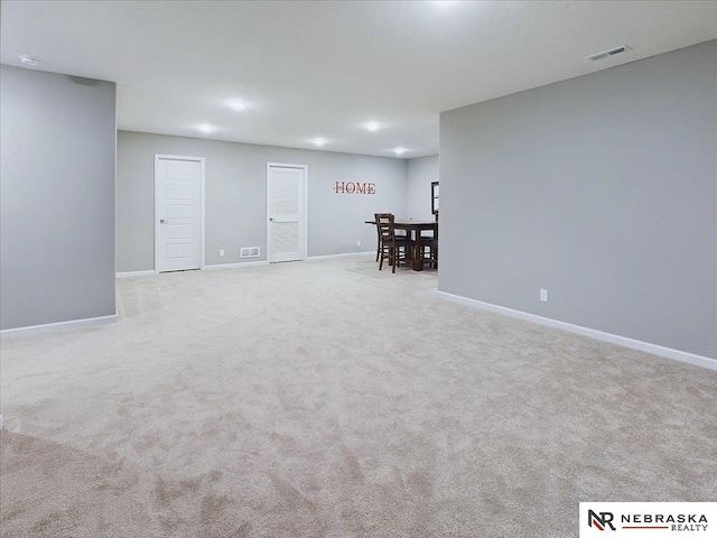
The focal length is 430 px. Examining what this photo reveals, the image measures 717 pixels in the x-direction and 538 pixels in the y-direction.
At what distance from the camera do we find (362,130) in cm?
695

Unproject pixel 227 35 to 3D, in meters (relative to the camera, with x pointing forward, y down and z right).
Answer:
(3.18, -1.72, -0.96)

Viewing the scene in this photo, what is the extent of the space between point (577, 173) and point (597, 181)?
0.22 metres

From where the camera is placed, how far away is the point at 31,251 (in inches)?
157

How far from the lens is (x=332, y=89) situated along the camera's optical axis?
458 centimetres

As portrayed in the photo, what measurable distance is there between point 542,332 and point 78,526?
3.80m

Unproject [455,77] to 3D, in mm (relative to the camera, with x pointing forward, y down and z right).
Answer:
(4145, -1836, 932)

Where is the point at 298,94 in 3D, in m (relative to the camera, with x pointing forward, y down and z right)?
(4.80, -1.94, -0.67)

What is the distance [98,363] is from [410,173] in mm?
8579

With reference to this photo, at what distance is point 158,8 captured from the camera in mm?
2779

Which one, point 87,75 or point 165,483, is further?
point 87,75

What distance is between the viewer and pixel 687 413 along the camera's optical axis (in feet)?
8.09

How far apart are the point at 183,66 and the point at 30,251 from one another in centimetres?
220

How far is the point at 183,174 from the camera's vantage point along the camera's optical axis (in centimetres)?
773

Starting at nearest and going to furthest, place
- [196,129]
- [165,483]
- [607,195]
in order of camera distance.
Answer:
[165,483] → [607,195] → [196,129]

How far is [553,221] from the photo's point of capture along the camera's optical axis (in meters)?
4.31

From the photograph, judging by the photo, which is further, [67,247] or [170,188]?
[170,188]

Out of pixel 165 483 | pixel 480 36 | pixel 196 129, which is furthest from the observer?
pixel 196 129

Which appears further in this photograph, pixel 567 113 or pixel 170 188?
pixel 170 188

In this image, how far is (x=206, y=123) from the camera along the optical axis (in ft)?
21.2

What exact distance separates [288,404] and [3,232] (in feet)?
10.6

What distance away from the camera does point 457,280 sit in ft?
18.1

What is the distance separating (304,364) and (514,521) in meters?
1.93
